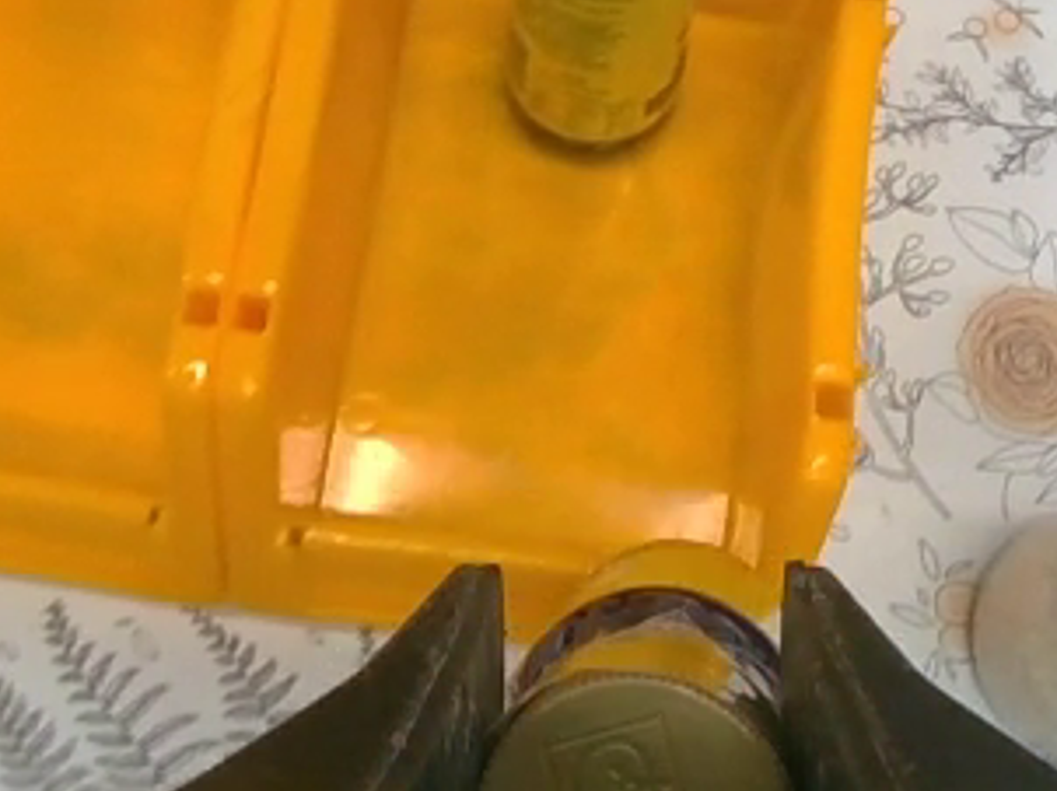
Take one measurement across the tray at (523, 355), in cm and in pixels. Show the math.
Real size ≈ 11.8 cm
Edge pixels: (256, 173), (859, 226)
Apparent size = sqrt((859 - 256)^2 + (226 - 173)^2) = 605 px
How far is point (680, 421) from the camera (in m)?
0.341
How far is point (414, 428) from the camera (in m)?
0.335
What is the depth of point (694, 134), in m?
0.352
